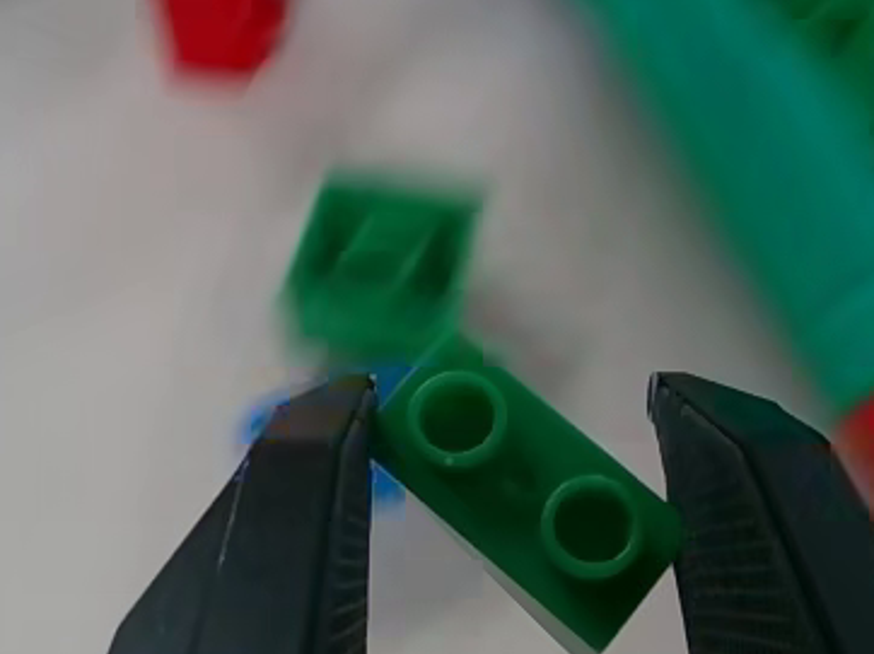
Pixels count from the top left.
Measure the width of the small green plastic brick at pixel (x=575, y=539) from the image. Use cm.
1.5cm
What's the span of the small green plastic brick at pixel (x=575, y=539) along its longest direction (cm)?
3.1cm
